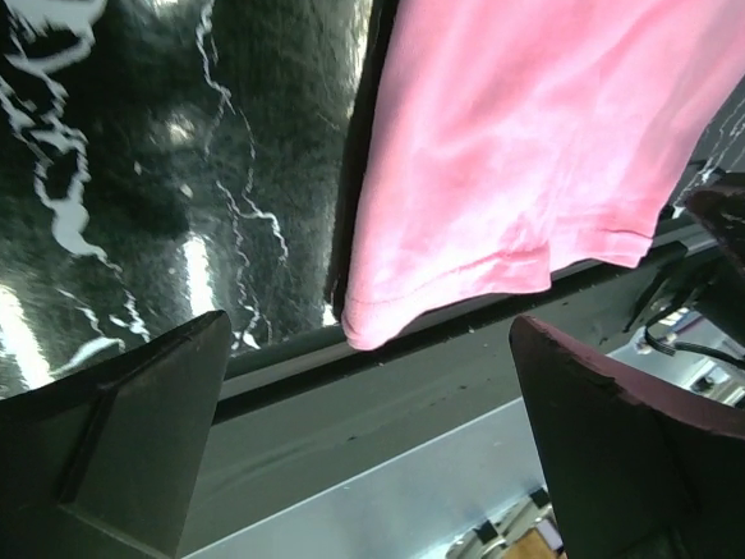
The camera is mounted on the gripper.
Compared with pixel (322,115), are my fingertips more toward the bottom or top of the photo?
The fingertips are closer to the bottom edge than pixel (322,115).

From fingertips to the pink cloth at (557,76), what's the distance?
I estimate 11.0 cm.

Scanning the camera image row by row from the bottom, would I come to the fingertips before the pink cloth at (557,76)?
Yes.

